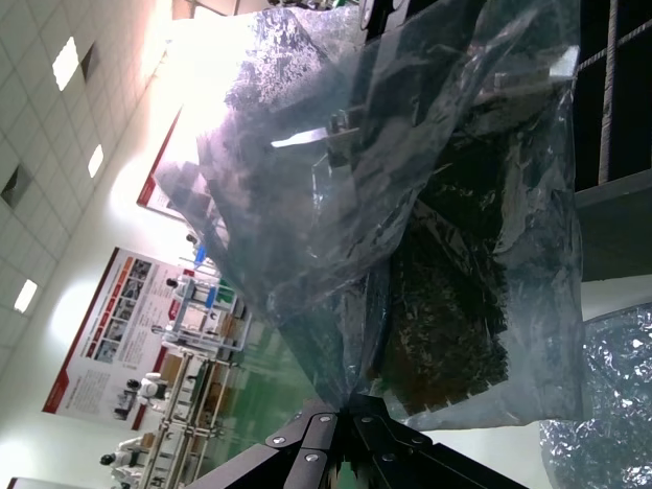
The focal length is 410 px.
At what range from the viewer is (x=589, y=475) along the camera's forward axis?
0.345 m

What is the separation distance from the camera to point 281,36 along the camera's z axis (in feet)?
0.496

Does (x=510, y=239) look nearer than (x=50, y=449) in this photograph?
Yes

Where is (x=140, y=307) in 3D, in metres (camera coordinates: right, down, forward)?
(-2.856, 0.973, 6.288)

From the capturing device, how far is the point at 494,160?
158 millimetres

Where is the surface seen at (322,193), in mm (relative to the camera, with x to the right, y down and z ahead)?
(-1, -17, 135)

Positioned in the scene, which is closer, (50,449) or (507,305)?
(507,305)

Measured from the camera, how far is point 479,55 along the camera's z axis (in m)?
0.129

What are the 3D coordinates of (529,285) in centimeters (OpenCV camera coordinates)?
(8.4, 1.7, 16.9)

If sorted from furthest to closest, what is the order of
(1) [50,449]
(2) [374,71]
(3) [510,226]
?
1. (1) [50,449]
2. (3) [510,226]
3. (2) [374,71]

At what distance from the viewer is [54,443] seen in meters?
5.791

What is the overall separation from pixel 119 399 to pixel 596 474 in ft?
22.561

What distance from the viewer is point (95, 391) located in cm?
595.2

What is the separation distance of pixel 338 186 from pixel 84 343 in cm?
701.5

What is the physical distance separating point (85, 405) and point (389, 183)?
7.150 m

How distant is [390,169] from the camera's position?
13.2cm

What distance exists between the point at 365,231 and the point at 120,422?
23.512ft

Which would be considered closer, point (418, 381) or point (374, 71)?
point (374, 71)

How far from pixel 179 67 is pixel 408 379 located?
25.683 feet

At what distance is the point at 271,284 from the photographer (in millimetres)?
141

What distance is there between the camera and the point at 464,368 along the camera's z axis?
168mm

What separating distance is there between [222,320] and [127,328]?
55.52 inches

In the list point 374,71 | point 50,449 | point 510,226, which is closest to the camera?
point 374,71
